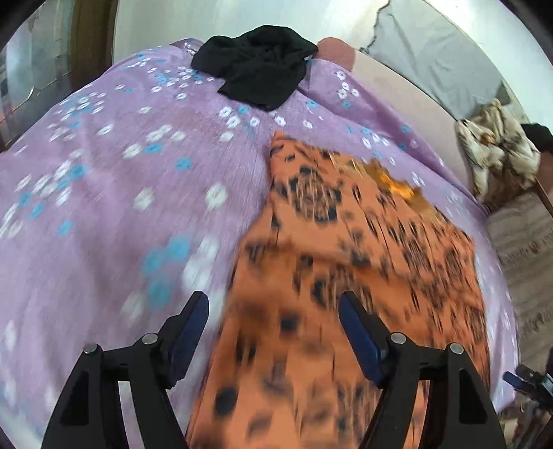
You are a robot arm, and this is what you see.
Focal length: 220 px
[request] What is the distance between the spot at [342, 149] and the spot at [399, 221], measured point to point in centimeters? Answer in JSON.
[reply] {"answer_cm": 18.2}
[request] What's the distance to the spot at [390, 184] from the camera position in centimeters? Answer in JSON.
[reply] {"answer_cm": 36.3}
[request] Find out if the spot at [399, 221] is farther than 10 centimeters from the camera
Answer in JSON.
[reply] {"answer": true}
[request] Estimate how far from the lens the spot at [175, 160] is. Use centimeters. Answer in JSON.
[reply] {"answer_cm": 23.8}
